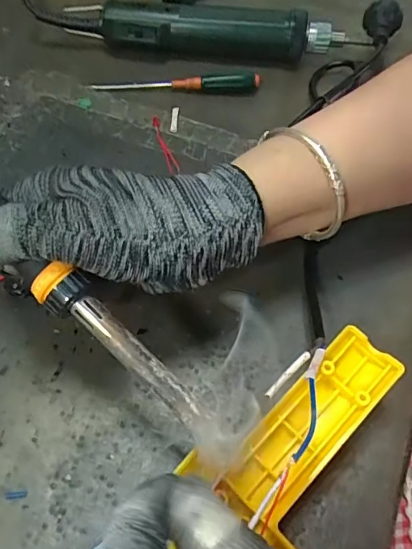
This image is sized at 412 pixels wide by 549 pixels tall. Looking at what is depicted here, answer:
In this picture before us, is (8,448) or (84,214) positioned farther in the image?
(8,448)

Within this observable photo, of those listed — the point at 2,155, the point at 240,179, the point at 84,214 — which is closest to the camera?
the point at 84,214

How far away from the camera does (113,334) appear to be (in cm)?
21.4

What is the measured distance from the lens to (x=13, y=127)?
39.0 centimetres

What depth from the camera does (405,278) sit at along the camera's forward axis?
1.070ft

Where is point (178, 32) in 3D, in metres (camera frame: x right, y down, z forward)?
(-0.025, -0.223, 0.433)

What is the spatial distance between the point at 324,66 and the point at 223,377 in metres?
0.311

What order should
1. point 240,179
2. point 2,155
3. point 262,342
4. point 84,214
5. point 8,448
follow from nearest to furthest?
point 84,214, point 240,179, point 8,448, point 262,342, point 2,155

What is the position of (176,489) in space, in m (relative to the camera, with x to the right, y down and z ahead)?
(-0.009, 0.068, 0.156)

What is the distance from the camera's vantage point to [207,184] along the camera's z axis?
23.1 cm

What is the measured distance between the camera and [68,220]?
0.656 feet

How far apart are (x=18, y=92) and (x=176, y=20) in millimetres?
158

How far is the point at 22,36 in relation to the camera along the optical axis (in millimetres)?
467

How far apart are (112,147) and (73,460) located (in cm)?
23.6

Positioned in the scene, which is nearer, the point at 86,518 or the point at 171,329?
the point at 86,518

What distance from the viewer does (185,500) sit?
0.153 metres

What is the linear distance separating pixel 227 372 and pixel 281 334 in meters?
0.043

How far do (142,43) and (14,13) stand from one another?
155 millimetres

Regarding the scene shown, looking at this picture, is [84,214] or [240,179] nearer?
[84,214]

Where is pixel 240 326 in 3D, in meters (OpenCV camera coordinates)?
(0.021, 0.032, 0.299)

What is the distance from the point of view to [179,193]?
0.223m

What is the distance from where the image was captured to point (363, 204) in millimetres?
274

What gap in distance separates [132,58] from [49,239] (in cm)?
31.7
